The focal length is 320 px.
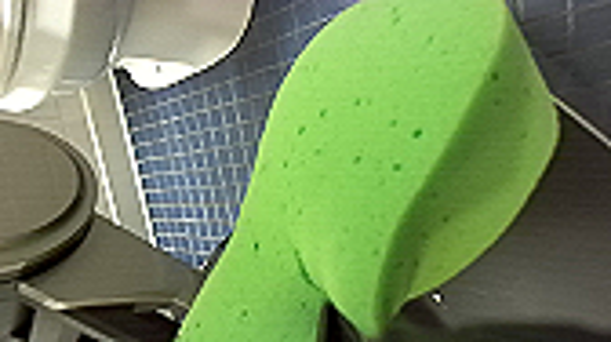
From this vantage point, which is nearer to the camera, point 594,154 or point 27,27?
point 594,154

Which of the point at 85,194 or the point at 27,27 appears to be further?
the point at 27,27

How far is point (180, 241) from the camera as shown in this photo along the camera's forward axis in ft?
3.506

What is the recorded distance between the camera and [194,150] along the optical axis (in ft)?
3.026

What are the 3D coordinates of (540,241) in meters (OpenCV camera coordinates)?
(0.182, 0.051, 0.236)

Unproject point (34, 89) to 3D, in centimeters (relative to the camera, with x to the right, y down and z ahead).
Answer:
(-40.7, -13.2, 48.9)

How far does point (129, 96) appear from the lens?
3.462 feet

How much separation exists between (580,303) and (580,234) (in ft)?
0.167

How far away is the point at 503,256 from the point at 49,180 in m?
0.348

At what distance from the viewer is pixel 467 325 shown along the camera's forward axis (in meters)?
0.277

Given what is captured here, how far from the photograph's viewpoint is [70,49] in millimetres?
444

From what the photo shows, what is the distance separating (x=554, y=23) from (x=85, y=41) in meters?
0.662

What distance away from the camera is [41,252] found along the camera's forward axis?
0.200 m

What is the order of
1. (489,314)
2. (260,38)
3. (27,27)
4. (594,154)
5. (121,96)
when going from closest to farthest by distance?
(594,154) < (489,314) < (27,27) < (260,38) < (121,96)

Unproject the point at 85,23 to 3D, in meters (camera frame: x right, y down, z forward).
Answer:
(-0.292, -0.207, 0.435)

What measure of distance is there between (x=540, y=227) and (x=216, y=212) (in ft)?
2.663

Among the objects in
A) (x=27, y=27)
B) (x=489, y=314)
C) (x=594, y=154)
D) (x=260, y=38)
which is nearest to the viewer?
(x=594, y=154)

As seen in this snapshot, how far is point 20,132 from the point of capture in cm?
23.7

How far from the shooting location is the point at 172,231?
108.1cm

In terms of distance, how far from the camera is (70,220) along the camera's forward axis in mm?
220

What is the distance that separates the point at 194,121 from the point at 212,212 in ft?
0.879

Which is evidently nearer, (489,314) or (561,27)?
(489,314)

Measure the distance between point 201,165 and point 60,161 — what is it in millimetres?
688
